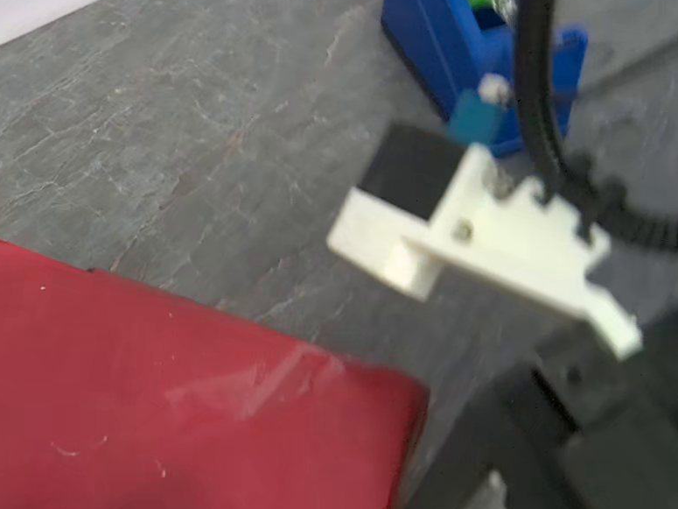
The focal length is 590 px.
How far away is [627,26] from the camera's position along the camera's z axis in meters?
0.473

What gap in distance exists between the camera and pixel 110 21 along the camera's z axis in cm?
46.2

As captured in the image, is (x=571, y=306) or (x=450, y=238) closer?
(x=571, y=306)

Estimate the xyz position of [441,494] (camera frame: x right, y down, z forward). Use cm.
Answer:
(2.7, 6.3, 17.2)

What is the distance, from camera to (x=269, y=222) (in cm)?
35.3

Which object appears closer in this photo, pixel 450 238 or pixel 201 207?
pixel 450 238

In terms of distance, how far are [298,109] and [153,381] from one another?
24.8 cm

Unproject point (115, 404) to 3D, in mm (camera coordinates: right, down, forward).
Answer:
(-81, 50, 199)

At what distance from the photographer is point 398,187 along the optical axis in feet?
0.636

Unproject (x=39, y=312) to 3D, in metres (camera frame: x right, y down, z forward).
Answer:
(-0.118, 0.021, 0.215)

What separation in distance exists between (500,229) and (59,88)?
358 mm

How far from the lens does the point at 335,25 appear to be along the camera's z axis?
467 mm

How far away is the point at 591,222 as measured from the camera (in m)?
0.183

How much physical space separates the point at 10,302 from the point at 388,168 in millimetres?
152

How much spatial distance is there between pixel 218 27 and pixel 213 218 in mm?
183

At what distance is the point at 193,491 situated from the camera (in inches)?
7.31

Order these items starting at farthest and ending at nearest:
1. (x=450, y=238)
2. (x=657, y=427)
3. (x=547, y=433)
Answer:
1. (x=450, y=238)
2. (x=547, y=433)
3. (x=657, y=427)

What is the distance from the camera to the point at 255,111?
0.408 meters

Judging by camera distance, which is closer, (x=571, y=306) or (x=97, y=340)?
(x=571, y=306)

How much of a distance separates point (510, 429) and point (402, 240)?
0.060 m

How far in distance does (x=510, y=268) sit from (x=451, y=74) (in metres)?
0.240

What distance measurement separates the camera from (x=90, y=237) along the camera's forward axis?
0.338 metres

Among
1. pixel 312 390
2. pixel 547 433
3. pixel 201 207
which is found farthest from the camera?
pixel 201 207
